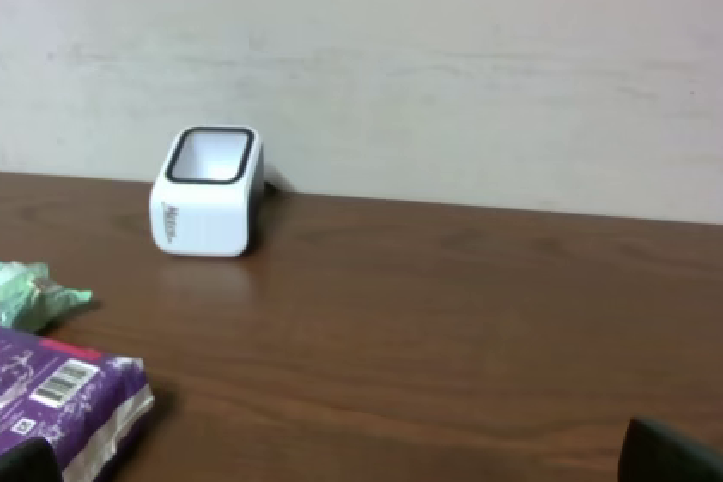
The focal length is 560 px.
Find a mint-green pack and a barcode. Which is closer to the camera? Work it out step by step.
Mint-green pack: pixel (16, 301), depth ≈ 37.4 cm
Barcode: pixel (74, 373), depth ≈ 28.0 cm
Compare the depths: 28.0 < 37.4
Closer to the camera: barcode
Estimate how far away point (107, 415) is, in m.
0.28
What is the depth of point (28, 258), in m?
0.50
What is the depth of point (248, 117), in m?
0.59
